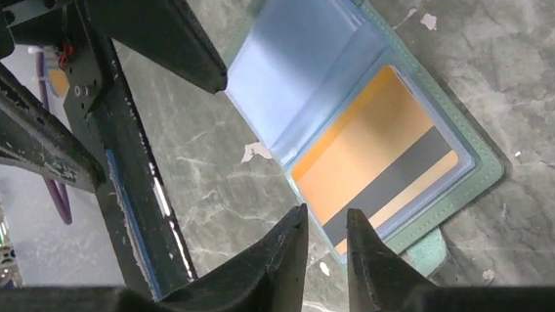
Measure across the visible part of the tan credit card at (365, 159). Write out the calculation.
Real span ~ 5.3 cm
Endpoints: (335, 121), (402, 207)
Span in pixels = sqrt((402 - 335)**2 + (207 - 121)**2) = 109 px
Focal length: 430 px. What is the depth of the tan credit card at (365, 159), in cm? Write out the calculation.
Depth = focal length * real span / span in pixels = 430 * 5.3 / 109 = 20.9 cm
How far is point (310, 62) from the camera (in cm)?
21.0
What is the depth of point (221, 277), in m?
0.084
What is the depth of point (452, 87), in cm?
18.0
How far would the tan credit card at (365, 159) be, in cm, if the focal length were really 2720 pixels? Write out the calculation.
Depth = focal length * real span / span in pixels = 2720 * 5.3 / 109 = 132.3 cm
